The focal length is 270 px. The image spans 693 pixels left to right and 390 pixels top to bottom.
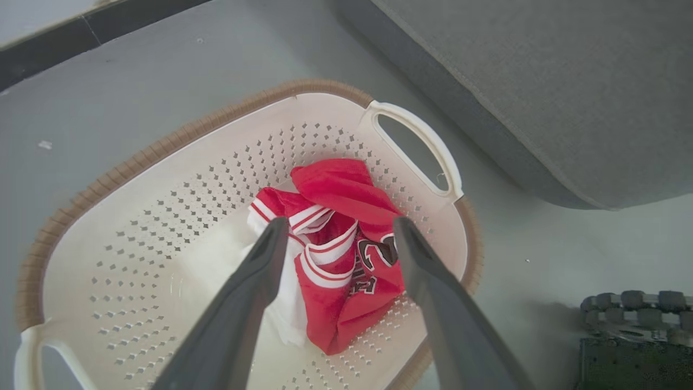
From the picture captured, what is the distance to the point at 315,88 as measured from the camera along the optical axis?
0.775 feet

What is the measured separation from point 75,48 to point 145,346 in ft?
1.37

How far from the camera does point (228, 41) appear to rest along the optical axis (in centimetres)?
43.3

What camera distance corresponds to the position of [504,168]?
357 millimetres

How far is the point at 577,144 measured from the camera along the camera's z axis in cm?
26.2

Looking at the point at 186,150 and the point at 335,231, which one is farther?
the point at 335,231

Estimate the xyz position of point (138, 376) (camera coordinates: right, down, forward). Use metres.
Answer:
(-0.157, 0.143, 0.193)

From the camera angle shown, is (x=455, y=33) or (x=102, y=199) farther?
(x=455, y=33)

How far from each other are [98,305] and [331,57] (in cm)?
45.5

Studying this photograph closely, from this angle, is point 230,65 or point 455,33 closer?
point 455,33

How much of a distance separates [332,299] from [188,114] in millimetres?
321

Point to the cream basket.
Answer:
(135, 228)

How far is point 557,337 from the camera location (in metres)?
0.35

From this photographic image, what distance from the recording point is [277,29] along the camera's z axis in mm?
470

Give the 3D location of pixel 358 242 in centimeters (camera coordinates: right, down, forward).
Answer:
(1.2, 4.9, 24.0)

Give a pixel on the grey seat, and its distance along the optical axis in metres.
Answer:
[541,80], 0.253 metres

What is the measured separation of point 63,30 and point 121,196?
324 mm

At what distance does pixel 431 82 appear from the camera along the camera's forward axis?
0.34 metres

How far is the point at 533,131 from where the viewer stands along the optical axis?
11.17 inches
